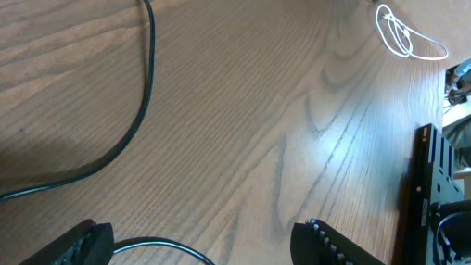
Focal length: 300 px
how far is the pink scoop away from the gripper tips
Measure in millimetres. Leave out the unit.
pink scoop not visible
